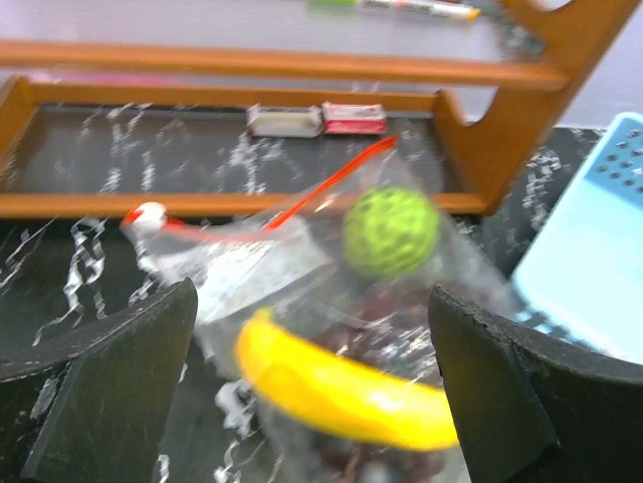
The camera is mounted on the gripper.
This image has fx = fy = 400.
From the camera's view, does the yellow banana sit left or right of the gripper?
right
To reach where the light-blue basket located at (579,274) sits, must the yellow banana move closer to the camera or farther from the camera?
farther
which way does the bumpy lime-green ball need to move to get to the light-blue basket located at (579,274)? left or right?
right
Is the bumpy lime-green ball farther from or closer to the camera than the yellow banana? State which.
farther
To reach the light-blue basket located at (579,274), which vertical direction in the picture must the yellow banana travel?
up
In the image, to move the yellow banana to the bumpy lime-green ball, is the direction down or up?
up
